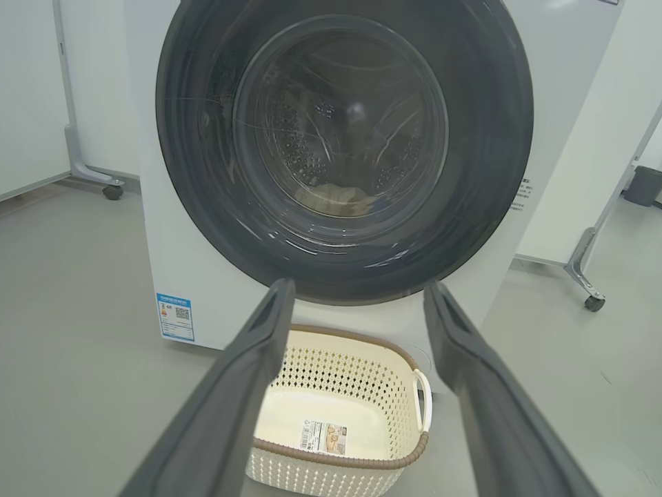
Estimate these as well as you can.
- 3D dist the spot at pixel [520, 412] to the spot at pixel [286, 413] (meters): 0.62
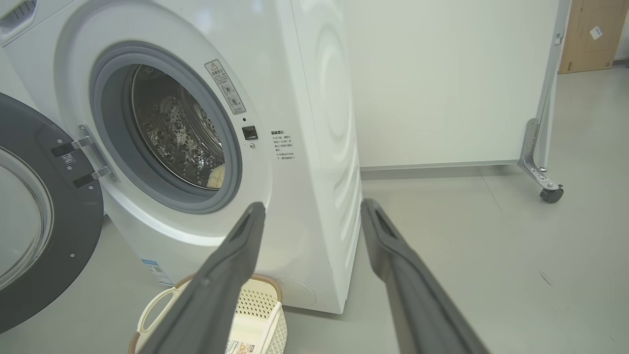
- 3D dist the spot at pixel [128, 105] to the spot at pixel [526, 209] (meters): 1.13
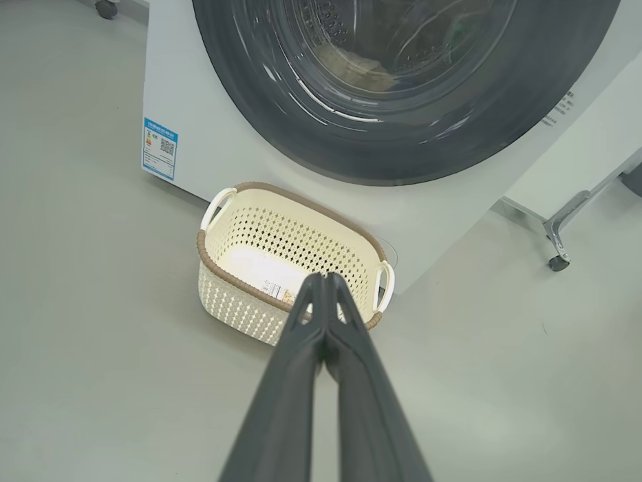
- 3D dist the spot at pixel [625, 155] to the spot at pixel [626, 131] (meters): 0.08
